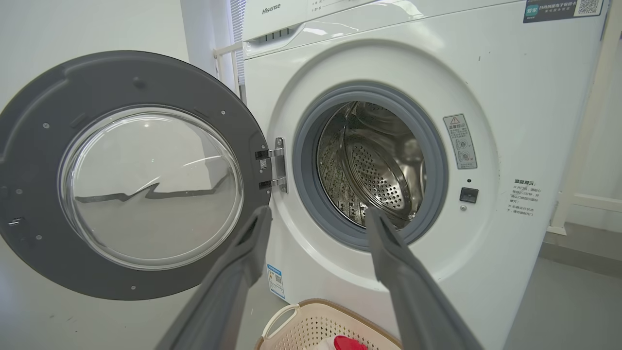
**Question:** From this vantage point, how far off is point (x=519, y=265) in inches? Roughly is fine.
**Answer:** I'd estimate 13 inches.

**Question:** Now find how far point (x=269, y=199) is from point (x=292, y=306). Answer in inches. Roughly is fine.
**Answer:** That's roughly 11 inches.

**Question:** Compare point (x=141, y=308) with point (x=292, y=306): which one is closer to the camera?
**Answer:** It looks like point (x=292, y=306) is nearer.

